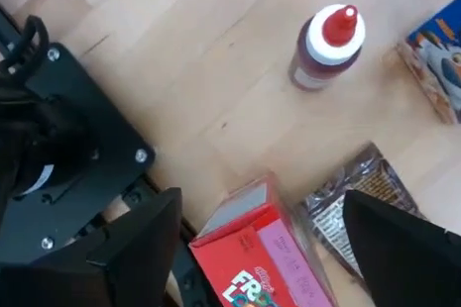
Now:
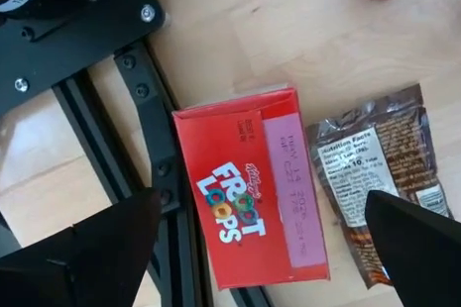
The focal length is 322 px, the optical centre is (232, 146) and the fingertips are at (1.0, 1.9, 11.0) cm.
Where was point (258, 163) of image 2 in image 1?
[263, 264]
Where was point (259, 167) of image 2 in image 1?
[265, 267]
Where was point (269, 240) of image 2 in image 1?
out of view
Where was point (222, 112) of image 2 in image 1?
[225, 234]
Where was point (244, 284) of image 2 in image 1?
out of view
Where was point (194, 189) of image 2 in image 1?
[222, 300]
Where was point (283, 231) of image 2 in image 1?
out of view
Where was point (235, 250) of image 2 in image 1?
out of view
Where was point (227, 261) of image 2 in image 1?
out of view
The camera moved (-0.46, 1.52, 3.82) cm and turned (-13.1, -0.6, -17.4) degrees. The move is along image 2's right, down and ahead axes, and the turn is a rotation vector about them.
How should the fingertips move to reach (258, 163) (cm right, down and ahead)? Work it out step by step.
Match in image 1: (263, 264)
Lens distortion: small
Corrected for the turn = (263, 264) rotated by (13.1, 0.6, 17.4) degrees = (241, 191)
Disparity in y = 191 - 163 = 28 px
Pixels from centre = 191 - 146 = 45 px
Depth = (focal length * move down - pixels from centre * move ahead) / disparity = (322 * 1.52 - 45 * 3.82) / 28 = (489.44 - 171.9) / 28 = 317.54 / 28 = 11.3 cm
Right of the camera = (x - centre x) * depth / focal length = (258 - 232) * 11.3 / 322 = 0.9 cm
Down from the camera = (y - centre y) * depth / focal length = (163 - 146) * 11.3 / 322 = 0.6 cm
From the fingertips = (right, down, depth) - fingertips = (0.9, 0.6, 11.3) - (1.0, 1.9, 11.0) = (-0.1, -1.3, 0.3) cm
Between the fingers? maybe
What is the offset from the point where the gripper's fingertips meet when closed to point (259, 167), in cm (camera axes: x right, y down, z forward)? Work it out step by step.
Match in image 1: (265, 267)
Lens distortion: small
Corrected for the turn = (265, 267) rotated by (13.1, 0.6, 17.4) degrees = (242, 194)
Disparity in y = 194 - 167 = 27 px
Pixels from centre = 194 - 146 = 48 px
Depth = (focal length * move down - pixels from centre * move ahead) / disparity = (322 * 1.52 - 48 * 3.82) / 27 = (489.44 - 183.36) / 27 = 306.08 / 27 = 11.3 cm
Right of the camera = (x - centre x) * depth / focal length = (259 - 232) * 11.3 / 322 = 0.9 cm
Down from the camera = (y - centre y) * depth / focal length = (167 - 146) * 11.3 / 322 = 0.7 cm
From the fingertips = (right, down, depth) - fingertips = (0.9, 0.7, 11.3) - (1.0, 1.9, 11.0) = (-0.1, -1.2, 0.3) cm
Between the fingers? maybe
